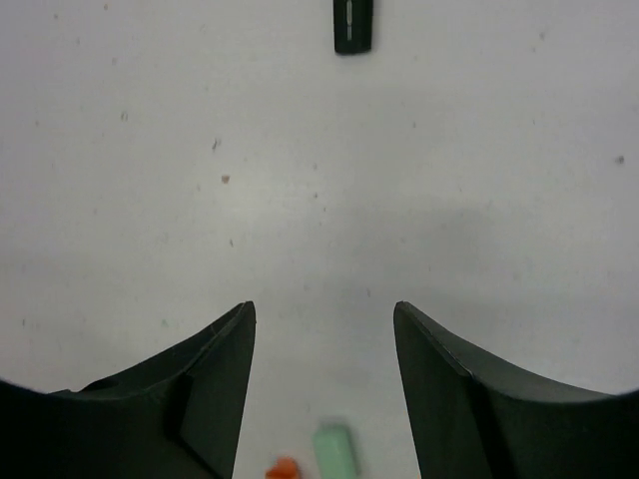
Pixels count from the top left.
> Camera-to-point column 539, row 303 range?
22.8 cm
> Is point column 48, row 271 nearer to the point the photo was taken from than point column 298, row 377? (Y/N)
N
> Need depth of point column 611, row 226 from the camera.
21.6 cm
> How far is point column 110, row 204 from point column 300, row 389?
21.3 cm
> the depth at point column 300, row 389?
27.5 cm
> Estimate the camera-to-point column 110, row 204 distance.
31.9 cm
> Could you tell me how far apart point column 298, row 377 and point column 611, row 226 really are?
21.5 cm
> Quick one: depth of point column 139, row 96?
30.7 cm
